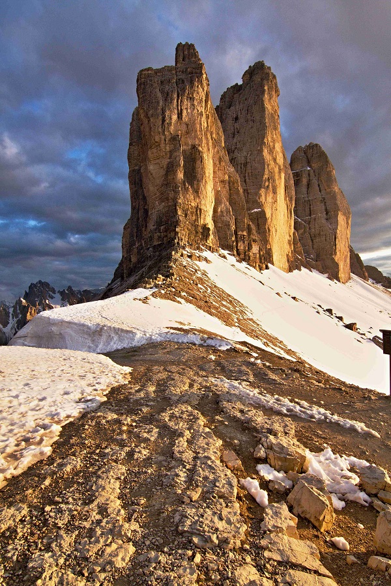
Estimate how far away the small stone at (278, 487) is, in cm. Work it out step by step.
Opposite edges: (268, 484), (286, 489)
Real size ≈ 21.9 cm
Size in the image = √((286 - 268)² + (489 - 484)²) = 19 px
Focal length ≈ 290 px
Distance = focal length · real size / size in the image = 290 · 21.9 / 19 = 334.3 cm
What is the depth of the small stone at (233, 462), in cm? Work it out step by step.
Opposite edges: (224, 451), (241, 471)
Real size ≈ 35.0 cm
Size in the image = √((241 - 224)² + (471 - 451)²) = 26 px
Distance = focal length · real size / size in the image = 290 · 35.0 / 26 = 390.4 cm
